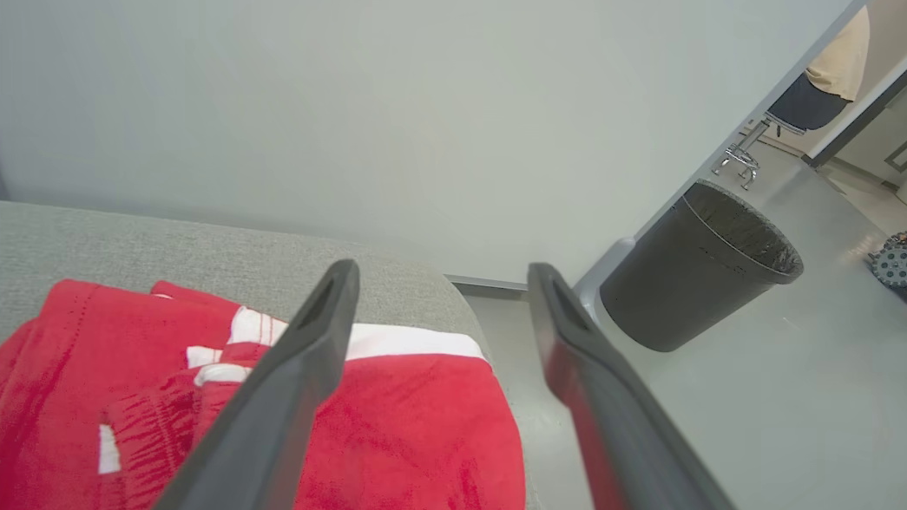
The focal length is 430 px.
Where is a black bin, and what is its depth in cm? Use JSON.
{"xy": [698, 276], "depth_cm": 83.3}
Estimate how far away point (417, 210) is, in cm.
67.7
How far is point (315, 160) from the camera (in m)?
0.574
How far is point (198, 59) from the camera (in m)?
0.452
